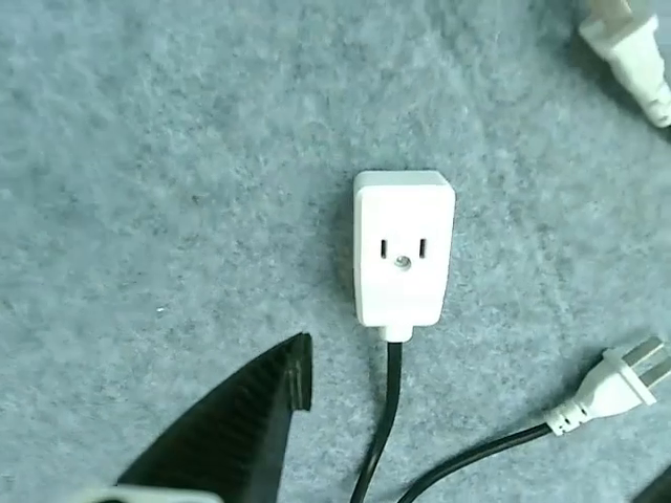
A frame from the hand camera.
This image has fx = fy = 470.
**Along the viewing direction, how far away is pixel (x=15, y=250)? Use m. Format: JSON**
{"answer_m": 0.16}

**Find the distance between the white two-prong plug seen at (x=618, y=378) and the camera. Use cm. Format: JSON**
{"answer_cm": 19}

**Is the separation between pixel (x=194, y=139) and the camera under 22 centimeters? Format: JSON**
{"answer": true}

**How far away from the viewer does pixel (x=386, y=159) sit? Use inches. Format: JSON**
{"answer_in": 6}

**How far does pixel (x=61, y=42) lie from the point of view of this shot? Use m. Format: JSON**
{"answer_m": 0.14}

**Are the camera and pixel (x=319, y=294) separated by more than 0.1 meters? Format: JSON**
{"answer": true}

